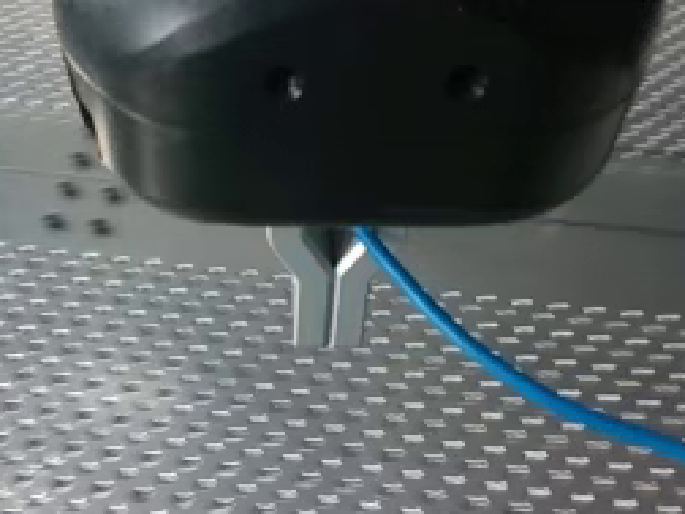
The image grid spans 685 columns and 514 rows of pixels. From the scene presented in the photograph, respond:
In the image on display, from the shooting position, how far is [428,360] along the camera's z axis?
18.07 inches

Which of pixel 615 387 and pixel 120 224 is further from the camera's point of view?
pixel 120 224

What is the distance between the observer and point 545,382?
45.3cm

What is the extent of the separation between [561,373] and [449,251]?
10.2 cm

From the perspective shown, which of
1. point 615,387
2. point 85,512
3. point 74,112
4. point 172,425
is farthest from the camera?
point 74,112

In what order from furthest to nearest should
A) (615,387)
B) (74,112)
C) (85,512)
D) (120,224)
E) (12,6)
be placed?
(12,6), (74,112), (120,224), (615,387), (85,512)

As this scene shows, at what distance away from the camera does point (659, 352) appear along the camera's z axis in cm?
46.9

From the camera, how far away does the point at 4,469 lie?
400mm

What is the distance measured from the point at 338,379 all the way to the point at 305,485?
0.065m

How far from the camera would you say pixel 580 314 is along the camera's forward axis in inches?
19.07

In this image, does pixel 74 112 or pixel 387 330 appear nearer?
pixel 387 330

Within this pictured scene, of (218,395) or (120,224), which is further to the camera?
(120,224)

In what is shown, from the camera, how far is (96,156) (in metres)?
0.559

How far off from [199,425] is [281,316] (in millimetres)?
83

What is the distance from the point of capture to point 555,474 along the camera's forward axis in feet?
1.364

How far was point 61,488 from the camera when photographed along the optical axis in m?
0.395

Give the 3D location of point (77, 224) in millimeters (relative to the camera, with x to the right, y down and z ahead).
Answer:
(-169, -21, 516)

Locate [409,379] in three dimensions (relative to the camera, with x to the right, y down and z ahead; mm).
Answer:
(36, 67, 452)

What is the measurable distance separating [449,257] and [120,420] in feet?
0.718

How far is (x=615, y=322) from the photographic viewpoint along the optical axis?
483mm

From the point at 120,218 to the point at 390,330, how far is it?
0.187 metres

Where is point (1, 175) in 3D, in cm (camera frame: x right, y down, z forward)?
(-23.0, -5.5, 54.2)

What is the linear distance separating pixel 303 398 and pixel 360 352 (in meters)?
0.045
